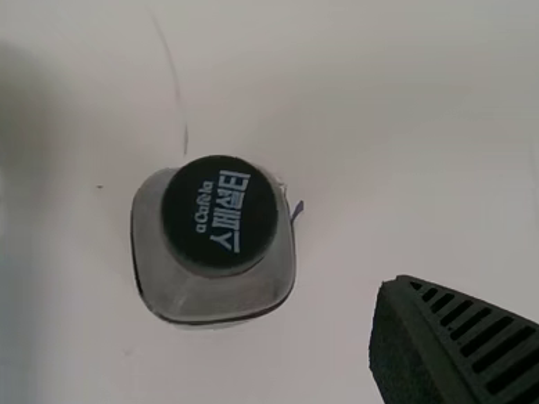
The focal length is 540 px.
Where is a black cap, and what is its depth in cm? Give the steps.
Position in the image: (218, 205)
Edges: (211, 156), (228, 274)
Span in the image = √((228 − 211)² + (274 − 156)²) = 119 px
True span ≈ 4.0 cm
Distance = focal length × true span / span in the image = 540 × 4.0 / 119 = 18.2 cm
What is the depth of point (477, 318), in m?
0.10
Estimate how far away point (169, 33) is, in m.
0.37
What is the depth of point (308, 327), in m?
0.34
